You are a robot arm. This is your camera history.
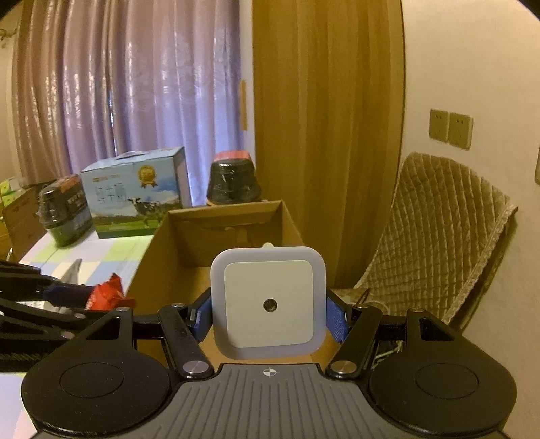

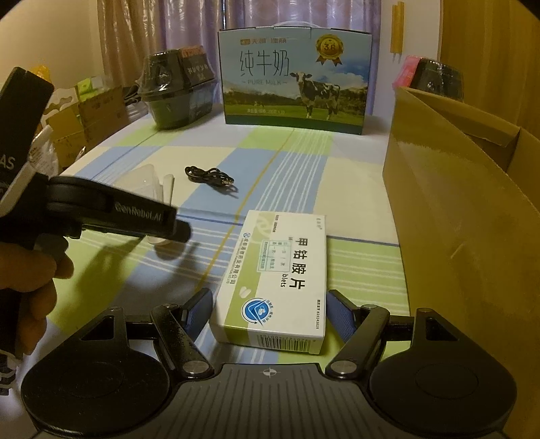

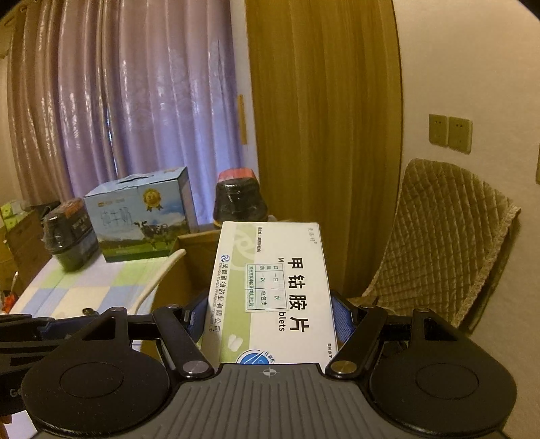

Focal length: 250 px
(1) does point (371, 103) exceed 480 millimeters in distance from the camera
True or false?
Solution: true
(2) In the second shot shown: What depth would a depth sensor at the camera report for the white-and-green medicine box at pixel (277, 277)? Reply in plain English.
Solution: From the lens, the white-and-green medicine box at pixel (277, 277) is about 149 millimeters away.
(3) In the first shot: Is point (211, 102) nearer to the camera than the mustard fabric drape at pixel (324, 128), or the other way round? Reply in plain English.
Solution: Measured from the camera, the closer of the mustard fabric drape at pixel (324, 128) and point (211, 102) is the mustard fabric drape at pixel (324, 128).
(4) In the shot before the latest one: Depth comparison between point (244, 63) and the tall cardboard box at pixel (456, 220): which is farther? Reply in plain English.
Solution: Looking at point (244, 63) and the tall cardboard box at pixel (456, 220), the one further back is point (244, 63).
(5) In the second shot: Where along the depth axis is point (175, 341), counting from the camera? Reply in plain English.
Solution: Along the camera's viewing axis, point (175, 341) is 69 millimeters out.
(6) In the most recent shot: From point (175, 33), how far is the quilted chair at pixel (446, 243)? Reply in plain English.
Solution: Point (175, 33) and the quilted chair at pixel (446, 243) sit about 1661 millimeters from each other.
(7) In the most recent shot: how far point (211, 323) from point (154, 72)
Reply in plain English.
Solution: Measured in 3D, the distance from point (211, 323) to point (154, 72) is 1588 millimeters.
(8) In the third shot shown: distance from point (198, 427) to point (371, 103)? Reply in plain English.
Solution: The Euclidean distance from point (198, 427) to point (371, 103) measures 849 millimeters.
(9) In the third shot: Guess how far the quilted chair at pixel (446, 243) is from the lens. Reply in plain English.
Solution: Measured from the camera, the quilted chair at pixel (446, 243) is 541 millimeters away.
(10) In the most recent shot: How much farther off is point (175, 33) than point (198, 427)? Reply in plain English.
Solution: Compared with point (198, 427), point (175, 33) is farther from the lens by 1030 millimeters.
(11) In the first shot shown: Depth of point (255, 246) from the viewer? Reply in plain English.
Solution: Relative to the camera, point (255, 246) sits at a depth of 483 millimeters.
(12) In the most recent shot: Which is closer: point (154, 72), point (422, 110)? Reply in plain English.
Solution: The nearer to the camera, of point (154, 72) and point (422, 110), is point (422, 110).
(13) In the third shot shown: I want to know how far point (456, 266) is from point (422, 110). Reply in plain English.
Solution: Point (456, 266) and point (422, 110) are 474 millimeters apart.
